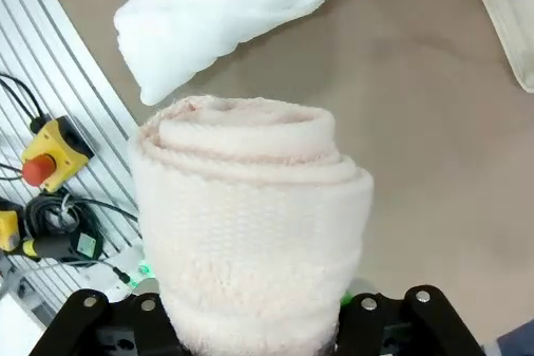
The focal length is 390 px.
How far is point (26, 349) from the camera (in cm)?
69.9
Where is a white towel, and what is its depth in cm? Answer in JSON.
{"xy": [252, 202], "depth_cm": 8.1}
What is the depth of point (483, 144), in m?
0.305
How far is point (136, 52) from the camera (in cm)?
24.9
